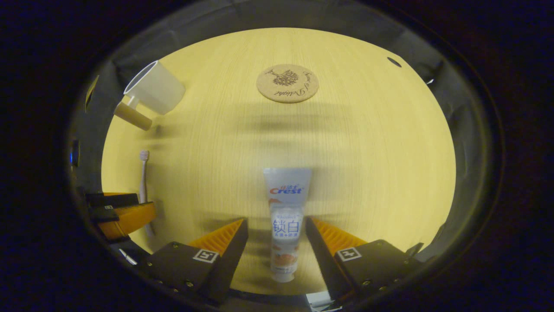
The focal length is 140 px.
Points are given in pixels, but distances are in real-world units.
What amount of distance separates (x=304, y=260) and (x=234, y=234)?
102mm

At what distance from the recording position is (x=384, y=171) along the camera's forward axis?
0.468 ft

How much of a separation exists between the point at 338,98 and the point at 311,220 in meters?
0.178

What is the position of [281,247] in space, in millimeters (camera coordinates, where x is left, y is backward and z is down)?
(-4, -114, 99)

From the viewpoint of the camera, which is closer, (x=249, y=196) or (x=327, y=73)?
(x=249, y=196)

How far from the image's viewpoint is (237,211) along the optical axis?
141 mm

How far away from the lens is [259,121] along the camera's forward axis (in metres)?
0.159

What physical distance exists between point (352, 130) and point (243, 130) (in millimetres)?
136

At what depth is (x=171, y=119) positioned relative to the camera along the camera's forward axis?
164 mm

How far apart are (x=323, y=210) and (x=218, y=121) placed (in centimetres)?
17.5

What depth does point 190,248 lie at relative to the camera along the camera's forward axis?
0.213 feet

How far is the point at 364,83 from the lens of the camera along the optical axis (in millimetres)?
167

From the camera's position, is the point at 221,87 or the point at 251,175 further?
the point at 221,87

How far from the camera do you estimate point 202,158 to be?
152mm

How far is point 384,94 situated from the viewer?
16.2 cm

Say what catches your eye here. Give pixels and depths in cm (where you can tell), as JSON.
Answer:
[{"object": "round cork coaster", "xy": [287, 83], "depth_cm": 16.6}, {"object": "white toothpaste tube", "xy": [285, 221], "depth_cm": 11.8}, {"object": "cup", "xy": [153, 93]}]

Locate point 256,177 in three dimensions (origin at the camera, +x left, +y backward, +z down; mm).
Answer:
(23, -147, 22)
